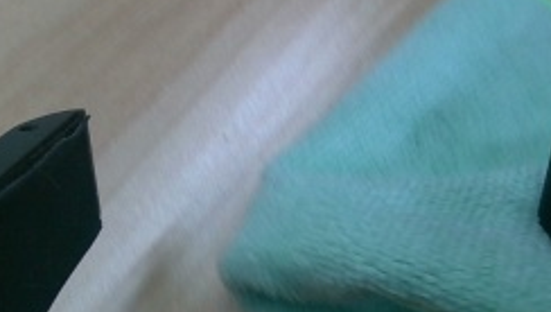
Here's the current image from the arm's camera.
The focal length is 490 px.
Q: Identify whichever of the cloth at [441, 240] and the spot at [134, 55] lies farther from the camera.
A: spot at [134, 55]
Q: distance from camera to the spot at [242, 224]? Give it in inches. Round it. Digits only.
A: 5
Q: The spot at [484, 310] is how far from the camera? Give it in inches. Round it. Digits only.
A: 3
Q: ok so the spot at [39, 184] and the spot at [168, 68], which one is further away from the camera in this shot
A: spot at [168, 68]
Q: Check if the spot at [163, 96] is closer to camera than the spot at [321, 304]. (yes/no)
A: No
